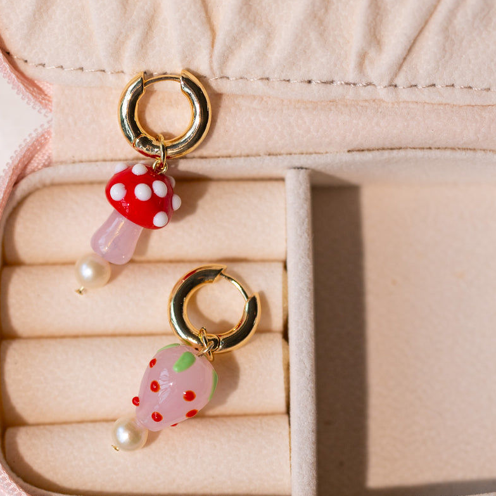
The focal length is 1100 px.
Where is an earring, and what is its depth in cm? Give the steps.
Position in the image: (141, 180)
Opposite edges: (83, 291), (186, 71)
Size in the image = √((186 − 83)² + (291 − 71)²) = 243 px
True size ≈ 3.7 cm
Distance from the camera = focal length × true size ÷ size in the image = 1100 × 3.7 ÷ 243 = 16.7 cm
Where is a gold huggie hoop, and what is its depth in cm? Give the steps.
Position in the image: (158, 141)
Opposite edges: (120, 122), (210, 111)
Size in the image = √((210 − 120)² + (122 − 111)²) = 91 px
True size ≈ 1.4 cm
Distance from the camera = focal length × true size ÷ size in the image = 1100 × 1.4 ÷ 91 = 16.9 cm
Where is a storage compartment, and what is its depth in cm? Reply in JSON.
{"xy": [129, 330], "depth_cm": 17.9}
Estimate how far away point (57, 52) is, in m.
0.167
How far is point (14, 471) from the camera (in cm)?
17.2
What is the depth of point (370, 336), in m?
0.190
